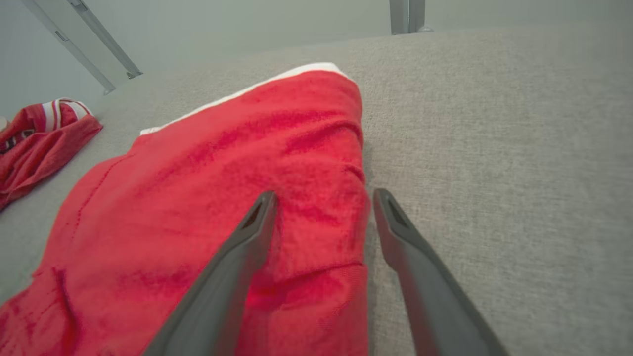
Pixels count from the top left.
**Question:** How far is the spot at pixel <404, 250> located from the garment @ <222, 188> (cm)? Roughly is fine.
**Answer:** 8

**Question:** Distance of the garment @ <222, 188> from the lens (cm)? Roughly is fine.
**Answer:** 11

**Question:** Estimate the true distance between the spot at pixel <371, 261> and the spot at pixel <84, 321>. [cm] Roughly is fine.
**Answer:** 13

